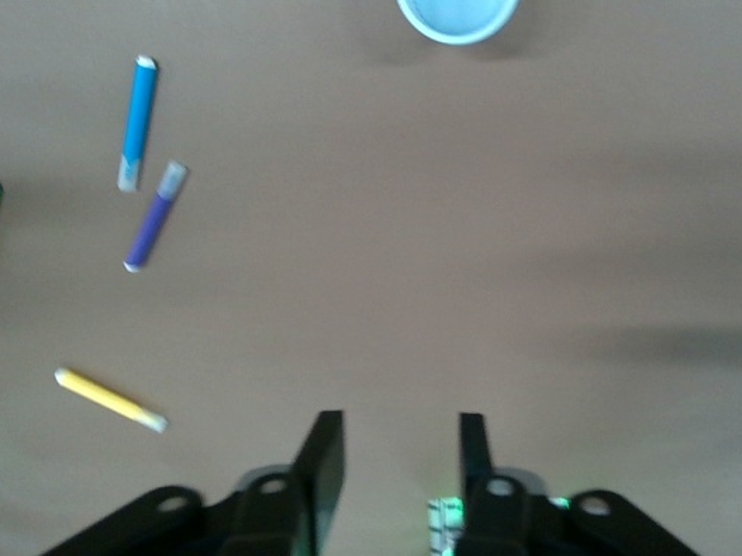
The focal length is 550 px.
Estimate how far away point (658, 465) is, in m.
0.660
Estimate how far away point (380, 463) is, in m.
0.673
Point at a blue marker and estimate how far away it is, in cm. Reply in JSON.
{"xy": [147, 69], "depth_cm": 50.1}
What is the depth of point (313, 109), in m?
0.518
